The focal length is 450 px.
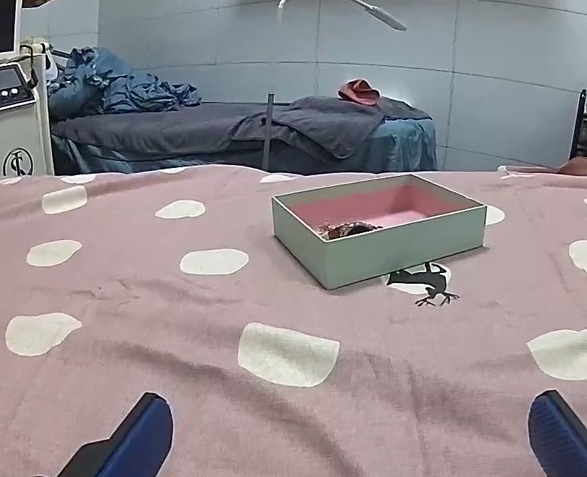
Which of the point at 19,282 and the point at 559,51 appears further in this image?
the point at 559,51

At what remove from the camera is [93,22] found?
8.459 feet

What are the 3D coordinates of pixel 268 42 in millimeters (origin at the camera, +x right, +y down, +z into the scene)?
(-137, -918, 1945)

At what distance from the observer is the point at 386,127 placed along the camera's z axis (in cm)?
117.8

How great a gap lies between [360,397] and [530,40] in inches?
61.87

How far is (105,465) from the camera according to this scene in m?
0.077

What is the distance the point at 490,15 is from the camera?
4.520ft

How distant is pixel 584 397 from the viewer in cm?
21.8

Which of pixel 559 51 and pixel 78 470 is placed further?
pixel 559 51

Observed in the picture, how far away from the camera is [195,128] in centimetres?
136.3

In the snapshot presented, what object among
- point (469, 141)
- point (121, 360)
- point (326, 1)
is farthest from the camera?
point (326, 1)

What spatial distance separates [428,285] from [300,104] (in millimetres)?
986

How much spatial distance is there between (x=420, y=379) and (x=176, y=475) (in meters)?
0.152

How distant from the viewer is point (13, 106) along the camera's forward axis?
126.5 cm

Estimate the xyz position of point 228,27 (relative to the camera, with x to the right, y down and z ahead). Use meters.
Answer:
(-0.348, -1.053, 2.044)

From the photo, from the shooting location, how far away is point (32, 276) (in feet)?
1.345

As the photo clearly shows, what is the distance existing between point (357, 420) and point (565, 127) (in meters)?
1.545

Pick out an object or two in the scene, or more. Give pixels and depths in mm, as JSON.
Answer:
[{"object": "pink blanket", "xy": [321, 423], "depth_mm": 233}, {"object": "box", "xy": [380, 236], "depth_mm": 411}]
